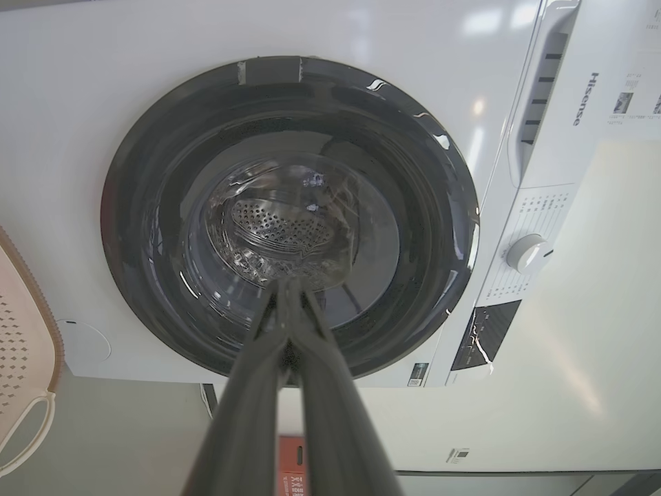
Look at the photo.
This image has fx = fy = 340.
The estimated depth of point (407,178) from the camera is forty-one centimetres.
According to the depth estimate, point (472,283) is fifty-three centimetres from the camera.
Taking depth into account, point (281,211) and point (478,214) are twenty-five centimetres apart.
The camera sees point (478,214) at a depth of forty-three centimetres.
